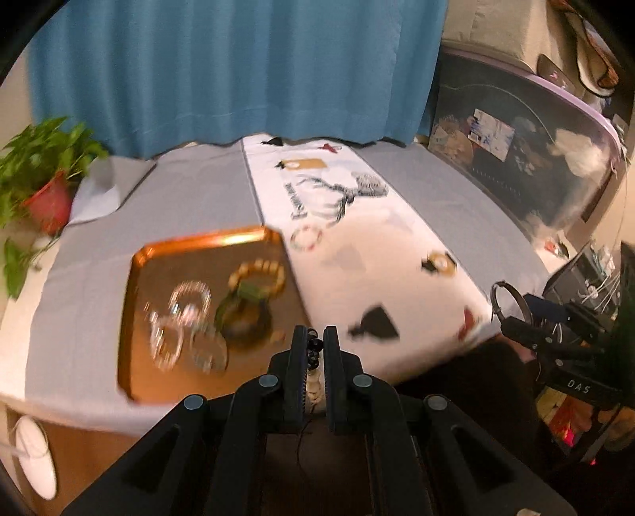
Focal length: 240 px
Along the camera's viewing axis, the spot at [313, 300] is 12.7 in out.
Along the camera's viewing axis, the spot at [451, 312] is 12.9 in out.
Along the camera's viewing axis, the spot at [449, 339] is 11.8 in out.
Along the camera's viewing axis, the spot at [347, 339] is 11.4 in out.
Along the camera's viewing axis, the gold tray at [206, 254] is 14.1 in out.
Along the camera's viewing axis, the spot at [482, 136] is 20.9 in out.
